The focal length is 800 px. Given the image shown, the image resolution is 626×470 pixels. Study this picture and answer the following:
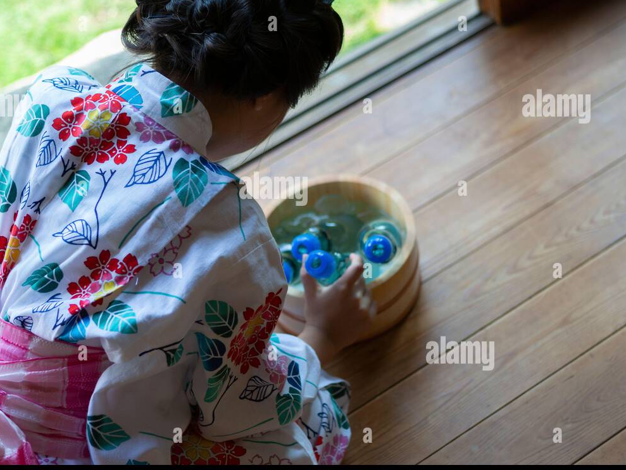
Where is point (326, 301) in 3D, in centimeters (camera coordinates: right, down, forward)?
(2, 11, 133)

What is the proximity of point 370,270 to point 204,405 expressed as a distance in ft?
1.84

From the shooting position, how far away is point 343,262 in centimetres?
145

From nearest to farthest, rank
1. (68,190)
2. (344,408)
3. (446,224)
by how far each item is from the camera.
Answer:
1. (68,190)
2. (344,408)
3. (446,224)

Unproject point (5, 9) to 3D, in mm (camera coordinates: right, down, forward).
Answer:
(-895, -655, 2286)

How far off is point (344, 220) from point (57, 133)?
679 millimetres

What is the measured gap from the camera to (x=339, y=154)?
5.85ft

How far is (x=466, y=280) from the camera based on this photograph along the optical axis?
153 cm

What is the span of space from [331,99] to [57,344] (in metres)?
1.12

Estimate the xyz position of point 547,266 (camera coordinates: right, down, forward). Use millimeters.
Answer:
(437, 59, 1525)

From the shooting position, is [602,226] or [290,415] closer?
[290,415]

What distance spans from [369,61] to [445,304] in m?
0.74

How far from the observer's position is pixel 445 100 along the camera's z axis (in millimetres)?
1848

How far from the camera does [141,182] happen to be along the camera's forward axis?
91 centimetres

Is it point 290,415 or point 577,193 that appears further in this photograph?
point 577,193

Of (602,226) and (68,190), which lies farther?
(602,226)

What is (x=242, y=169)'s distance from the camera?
178 centimetres

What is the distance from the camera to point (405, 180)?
1.71 m

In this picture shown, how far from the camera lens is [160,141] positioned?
3.08 feet

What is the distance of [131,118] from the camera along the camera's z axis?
944 millimetres

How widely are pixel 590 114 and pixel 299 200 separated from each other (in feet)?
2.31

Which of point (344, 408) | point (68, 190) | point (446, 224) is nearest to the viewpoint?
point (68, 190)

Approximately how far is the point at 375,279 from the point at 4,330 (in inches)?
24.6
